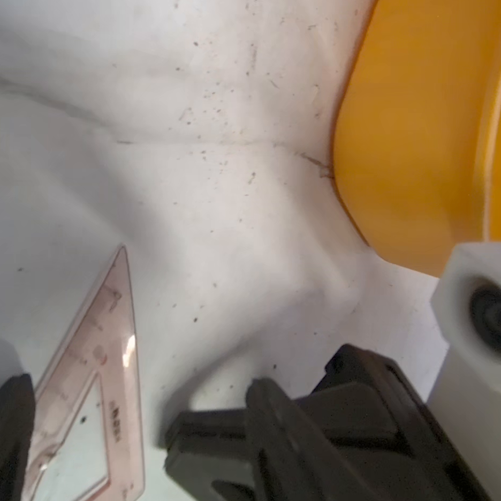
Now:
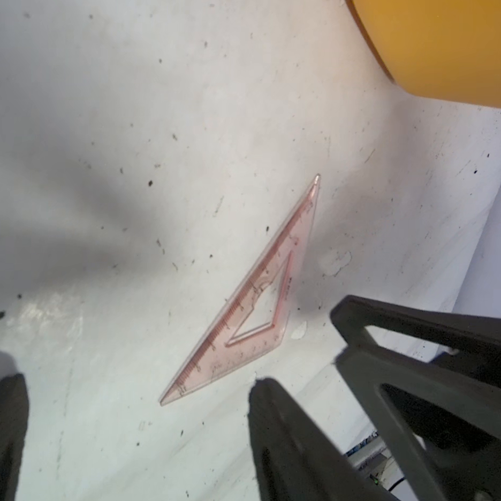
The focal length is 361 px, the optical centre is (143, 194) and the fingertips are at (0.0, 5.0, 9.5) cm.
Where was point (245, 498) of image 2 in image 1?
out of view
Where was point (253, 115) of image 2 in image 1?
[268, 271]
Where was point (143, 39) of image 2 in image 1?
[203, 217]
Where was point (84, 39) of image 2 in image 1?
[169, 218]
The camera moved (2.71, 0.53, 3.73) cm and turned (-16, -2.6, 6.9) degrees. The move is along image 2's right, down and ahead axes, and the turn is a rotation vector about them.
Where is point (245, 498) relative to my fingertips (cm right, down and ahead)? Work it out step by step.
In image 1: out of view, so can't triangulate
Estimated depth ~ 21.9 cm
Right of the camera ~ 6.2 cm
Down from the camera ~ 17.4 cm
Offset = (right, down, depth) - fingertips = (6.2, 17.4, 21.9) - (0.0, 5.0, 9.5) = (6.2, 12.4, 12.4) cm
Between the fingers? no
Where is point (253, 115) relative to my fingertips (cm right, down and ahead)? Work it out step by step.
In image 1: (268, 271)
Lens distortion: small, but non-square pixels can throw off triangulation
Estimated depth ~ 13.1 cm
Right of the camera ~ 4.0 cm
Down from the camera ~ -2.7 cm
Offset = (right, down, depth) - fingertips = (4.0, -2.7, 13.1) - (0.0, 5.0, 9.5) = (4.0, -7.7, 3.6) cm
Between the fingers? no
